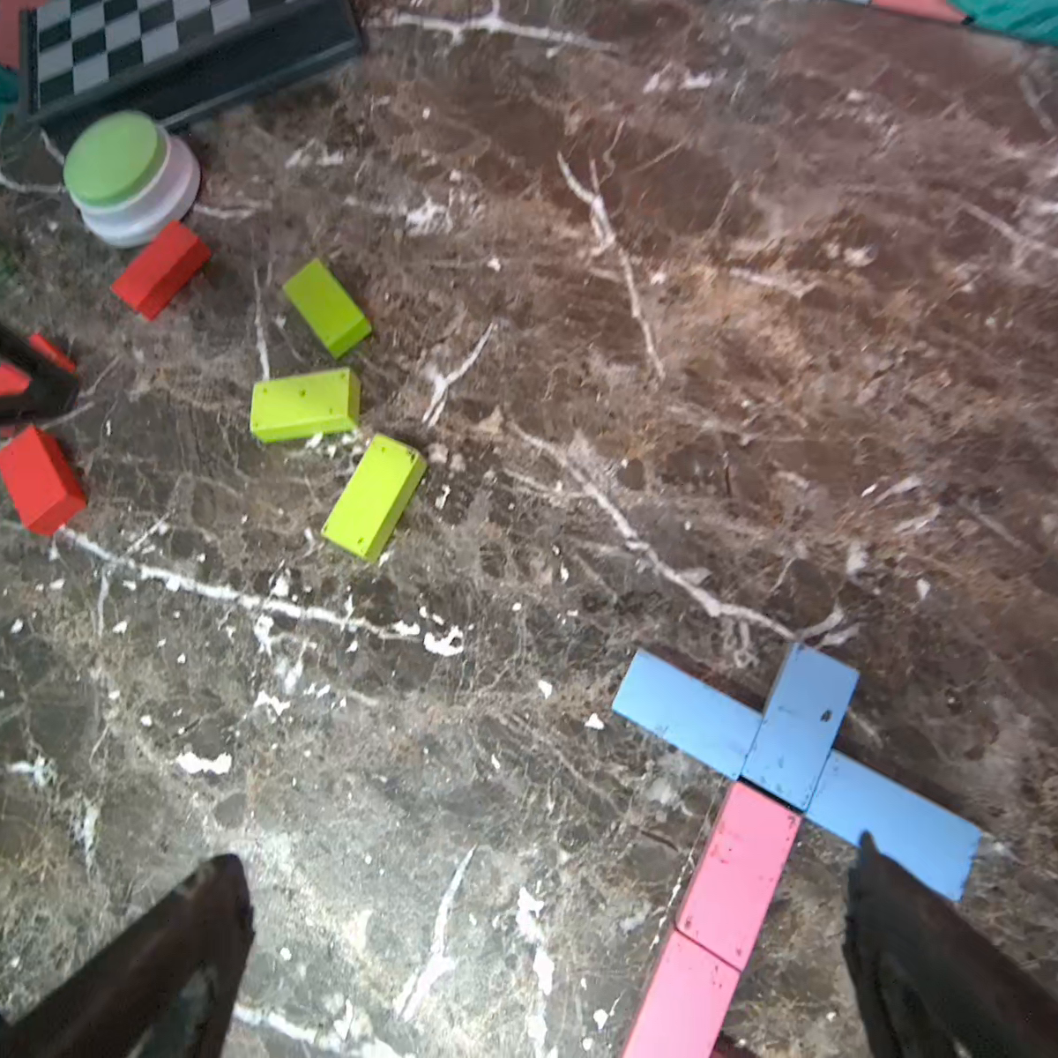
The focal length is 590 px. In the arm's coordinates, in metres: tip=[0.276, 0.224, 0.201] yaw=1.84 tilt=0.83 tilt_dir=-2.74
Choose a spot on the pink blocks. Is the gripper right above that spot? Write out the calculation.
Pink blocks: pixel (741, 871)
Spot straight below the gripper: (607, 819)
Error right in the image ≈ 0.055 m
Error up in the image ≈ -0.017 m
Image right, in the arm's axes = (cos(yaw), sin(yaw)) = (cos(1.84), sin(1.84)) = (-0.266, 0.964)
Image up, in the arm's axes = (-sin(yaw), cos(yaw)) = (-0.964, -0.266)
Move = error right × image right + error up × image up = 0.055 × (-0.266, 0.964) + (-0.017) × (-0.964, -0.266) = (0.002, 0.058) m
New position = tip + move = (0.276, 0.224) + (0.002, 0.058) = (0.278, 0.282) m
Length of the move = √(0.002² + 0.058²) = 0.058 m
Lined up (within 0.02 m)? 0.058 ≥ 0.02, so no
